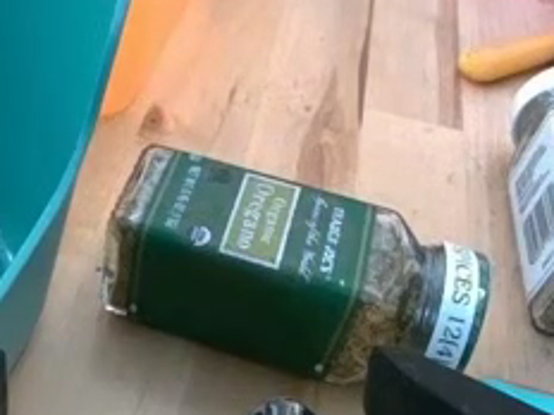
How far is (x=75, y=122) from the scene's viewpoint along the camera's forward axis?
205 mm

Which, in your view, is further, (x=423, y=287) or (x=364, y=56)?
(x=364, y=56)

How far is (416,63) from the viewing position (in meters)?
0.392

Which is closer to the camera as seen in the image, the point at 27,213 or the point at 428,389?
the point at 428,389

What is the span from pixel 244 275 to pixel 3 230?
0.089 m

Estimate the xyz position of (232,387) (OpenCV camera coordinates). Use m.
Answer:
(-0.014, 0.055, 0.237)

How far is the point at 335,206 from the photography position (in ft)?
0.789

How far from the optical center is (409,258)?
233mm

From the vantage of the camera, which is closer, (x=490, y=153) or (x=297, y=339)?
(x=297, y=339)

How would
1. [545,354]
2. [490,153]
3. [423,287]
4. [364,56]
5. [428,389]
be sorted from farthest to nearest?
[364,56] > [490,153] > [545,354] > [423,287] > [428,389]

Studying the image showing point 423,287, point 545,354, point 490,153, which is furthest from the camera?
point 490,153

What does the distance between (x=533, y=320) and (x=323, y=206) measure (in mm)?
92

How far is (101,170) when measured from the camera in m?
0.292

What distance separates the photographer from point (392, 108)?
0.360 meters

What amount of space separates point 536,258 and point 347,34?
16.2 centimetres

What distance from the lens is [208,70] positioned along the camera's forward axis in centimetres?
35.3

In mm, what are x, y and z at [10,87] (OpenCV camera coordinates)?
(-79, -36, 222)

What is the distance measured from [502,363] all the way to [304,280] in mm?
89

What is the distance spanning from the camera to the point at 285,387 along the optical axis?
24.1 centimetres

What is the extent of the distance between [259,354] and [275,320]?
0.057 feet

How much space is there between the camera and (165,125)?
31.9 centimetres

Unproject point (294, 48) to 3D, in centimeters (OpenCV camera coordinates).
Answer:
(0.6, -7.5, 38.0)

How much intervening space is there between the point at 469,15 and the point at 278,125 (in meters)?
0.155
